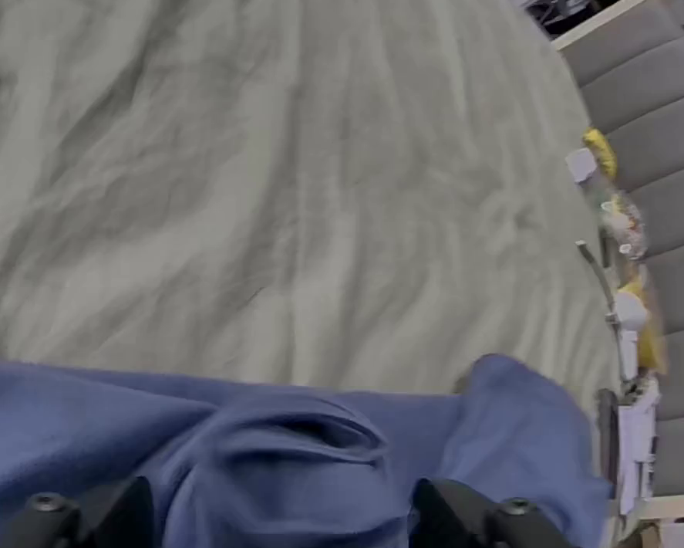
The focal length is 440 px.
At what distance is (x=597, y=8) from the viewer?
9.712 feet

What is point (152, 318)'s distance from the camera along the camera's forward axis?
0.488 feet

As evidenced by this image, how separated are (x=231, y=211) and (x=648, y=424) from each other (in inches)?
31.71

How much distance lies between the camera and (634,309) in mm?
578

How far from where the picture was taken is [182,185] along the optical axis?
171 mm

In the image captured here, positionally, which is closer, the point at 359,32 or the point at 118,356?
the point at 118,356

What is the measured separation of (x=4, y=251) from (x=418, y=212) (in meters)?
0.24

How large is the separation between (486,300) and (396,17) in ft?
0.88

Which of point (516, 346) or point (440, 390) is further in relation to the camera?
point (516, 346)

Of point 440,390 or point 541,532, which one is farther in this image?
point 440,390

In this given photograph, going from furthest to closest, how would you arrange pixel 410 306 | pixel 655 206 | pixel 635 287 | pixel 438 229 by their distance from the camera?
pixel 655 206
pixel 635 287
pixel 438 229
pixel 410 306

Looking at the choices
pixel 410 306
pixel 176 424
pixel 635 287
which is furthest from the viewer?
pixel 635 287

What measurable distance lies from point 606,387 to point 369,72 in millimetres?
487

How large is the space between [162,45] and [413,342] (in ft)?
0.68

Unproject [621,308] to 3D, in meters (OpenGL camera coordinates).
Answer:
(0.427, -0.048, -0.590)

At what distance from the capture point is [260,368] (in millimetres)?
175

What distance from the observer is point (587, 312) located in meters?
0.51

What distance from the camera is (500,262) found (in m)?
0.36

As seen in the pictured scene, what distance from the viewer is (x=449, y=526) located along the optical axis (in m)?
0.09

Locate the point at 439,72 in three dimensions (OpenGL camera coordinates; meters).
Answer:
(0.097, 0.191, -0.390)

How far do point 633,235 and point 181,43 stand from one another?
78.4 centimetres

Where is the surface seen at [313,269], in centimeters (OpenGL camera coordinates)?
(-1.3, 0.2, -20.9)

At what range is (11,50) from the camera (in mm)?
128
